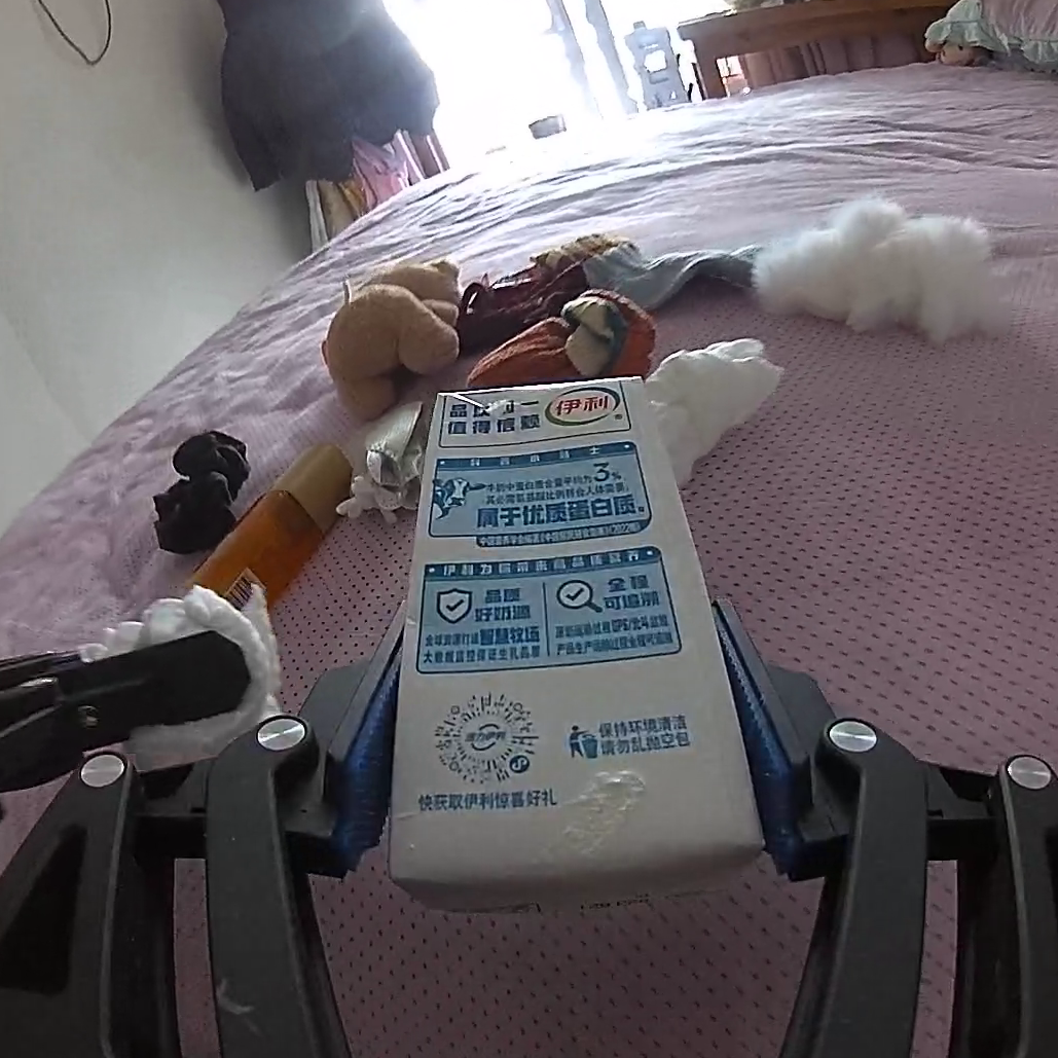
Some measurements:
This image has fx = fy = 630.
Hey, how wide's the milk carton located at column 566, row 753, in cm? About 4.8 centimeters
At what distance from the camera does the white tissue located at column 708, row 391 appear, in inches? About 8.5 inches
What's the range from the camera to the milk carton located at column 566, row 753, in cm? About 7.8 centimeters
